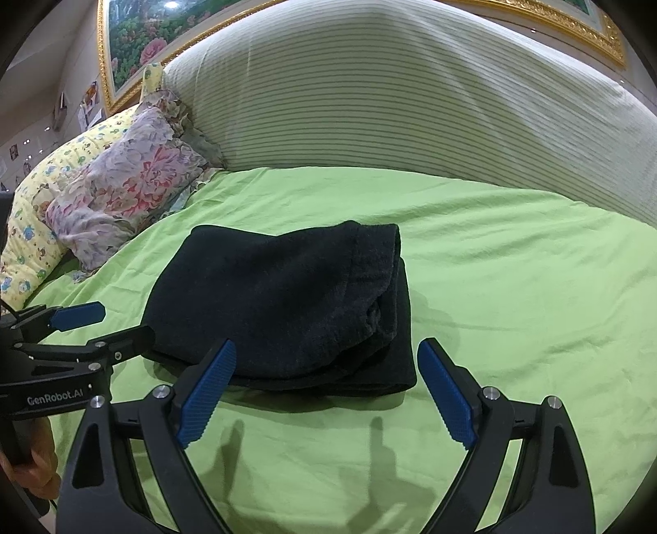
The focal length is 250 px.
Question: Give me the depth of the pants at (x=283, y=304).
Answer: Somewhere near 6.9 in.

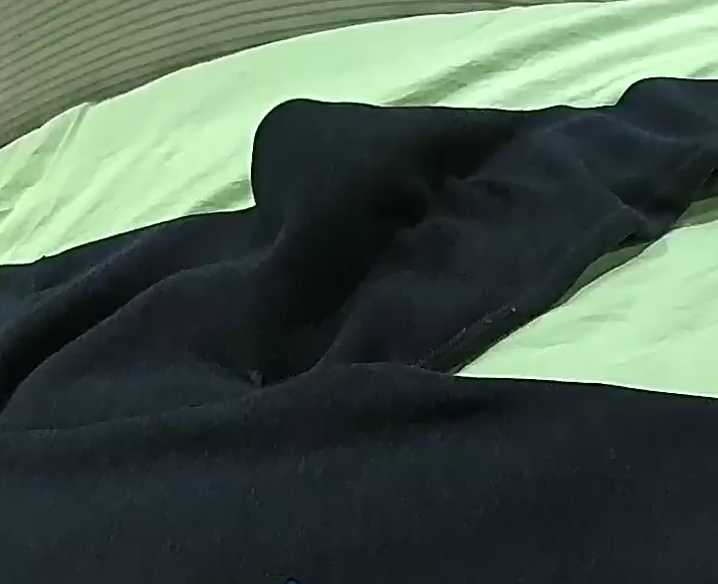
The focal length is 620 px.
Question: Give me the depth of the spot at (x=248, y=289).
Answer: Somewhere near 10.9 in.

